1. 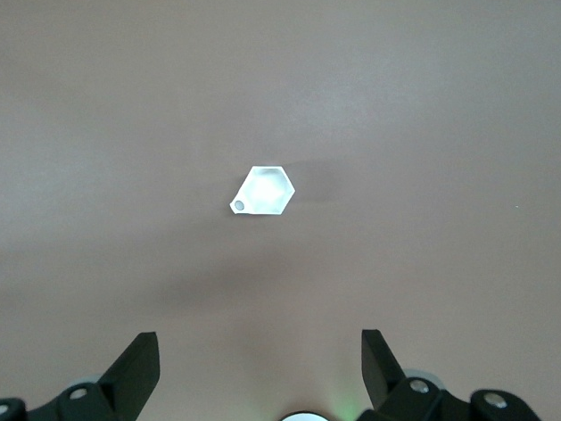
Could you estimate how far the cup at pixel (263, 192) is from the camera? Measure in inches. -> 25.6
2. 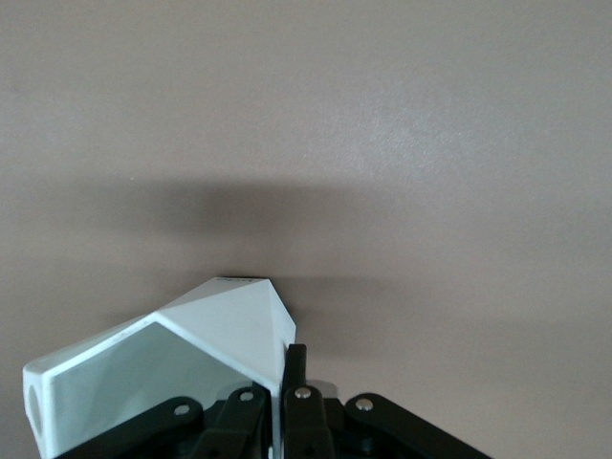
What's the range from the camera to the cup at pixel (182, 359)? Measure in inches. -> 7.2
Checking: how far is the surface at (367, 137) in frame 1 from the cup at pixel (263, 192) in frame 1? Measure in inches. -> 8.4
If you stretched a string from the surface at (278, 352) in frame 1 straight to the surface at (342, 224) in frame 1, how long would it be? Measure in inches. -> 11.7
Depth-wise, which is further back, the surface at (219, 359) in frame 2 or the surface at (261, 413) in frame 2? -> surface at (219, 359) in frame 2
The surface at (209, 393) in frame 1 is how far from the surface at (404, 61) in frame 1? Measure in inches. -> 30.0
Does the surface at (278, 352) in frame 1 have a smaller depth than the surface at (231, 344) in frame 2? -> No
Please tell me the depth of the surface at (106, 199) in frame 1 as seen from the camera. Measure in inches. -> 26.5
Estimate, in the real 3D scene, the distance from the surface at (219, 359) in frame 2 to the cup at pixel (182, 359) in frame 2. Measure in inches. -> 2.3
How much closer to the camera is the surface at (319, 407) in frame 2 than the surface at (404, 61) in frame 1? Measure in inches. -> 19.2
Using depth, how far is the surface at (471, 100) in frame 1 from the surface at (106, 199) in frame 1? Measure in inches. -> 27.6
